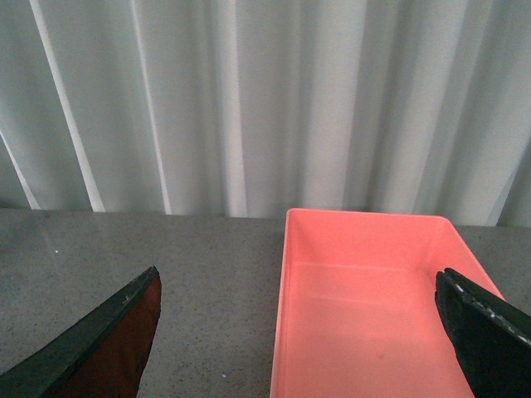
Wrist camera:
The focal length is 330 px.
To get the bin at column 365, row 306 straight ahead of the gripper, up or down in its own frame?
Down.
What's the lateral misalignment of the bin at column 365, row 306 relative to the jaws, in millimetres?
Right by 136mm.
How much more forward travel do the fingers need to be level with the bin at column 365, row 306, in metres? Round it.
0.26m.
